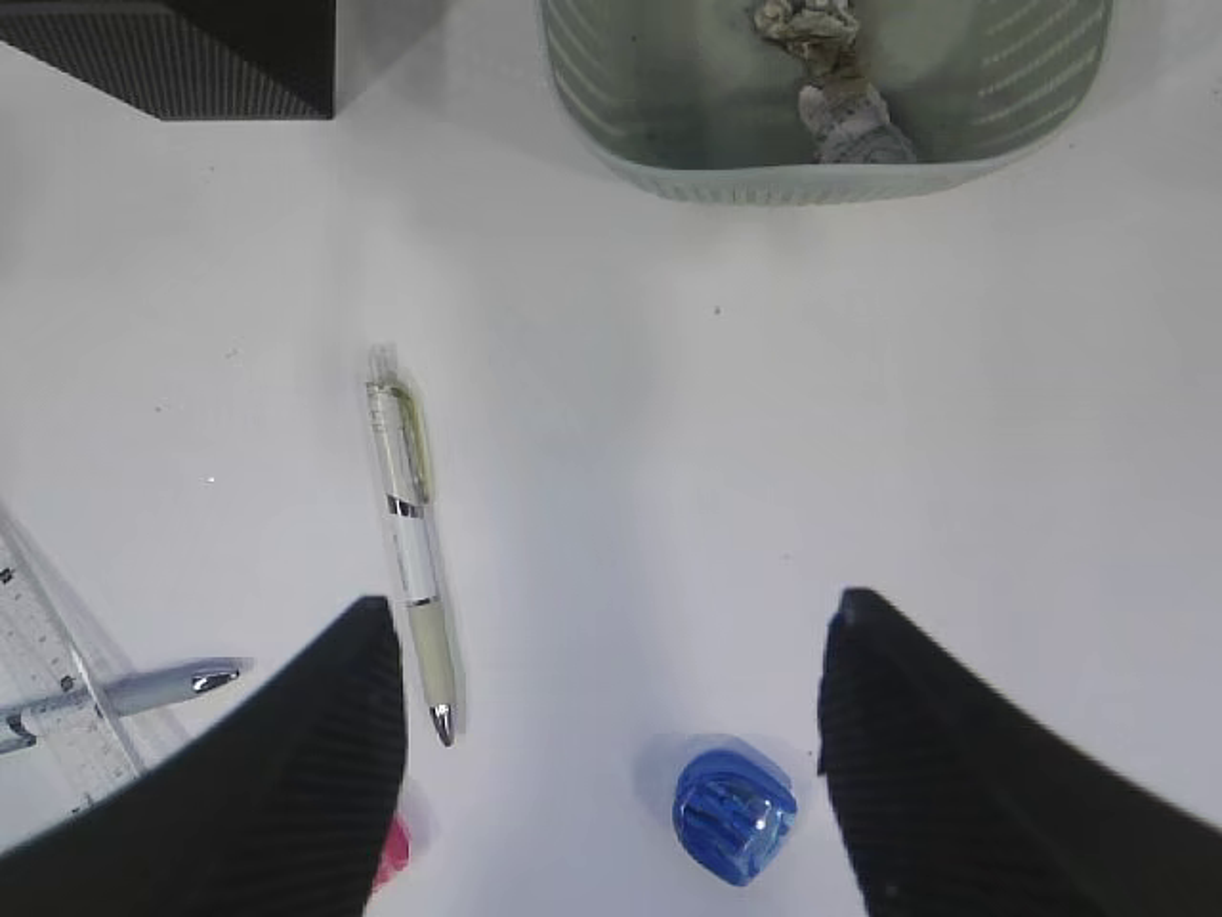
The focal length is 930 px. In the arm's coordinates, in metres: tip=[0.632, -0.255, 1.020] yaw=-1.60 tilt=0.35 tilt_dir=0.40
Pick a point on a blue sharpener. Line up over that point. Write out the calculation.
Blue sharpener: at (734, 807)
Going straight down, the gripper lands at: (685, 426)
Offset right in the image: about 0.019 m
Offset up in the image: about -0.131 m
Image right, in the arm's axes = (cos(yaw), sin(yaw)) = (cos(-1.60), sin(-1.60)) = (-0.029, -1.000)
Image up, in the arm's axes = (-sin(yaw), cos(yaw)) = (1.000, -0.029)
Move = offset right * image right + offset up * image up = 0.019 * (-0.029, -1.000) + (-0.131) * (1.000, -0.029) = (-0.132, -0.015) m
Target = tip + move = (0.632, -0.255) + (-0.132, -0.015) = (0.500, -0.270) m
Distance to move = sqrt((-0.132)^2 + (-0.015)^2) = 0.133 m
Lined up to begin with (within 0.02 m)? 0.133 >= 0.02, so no
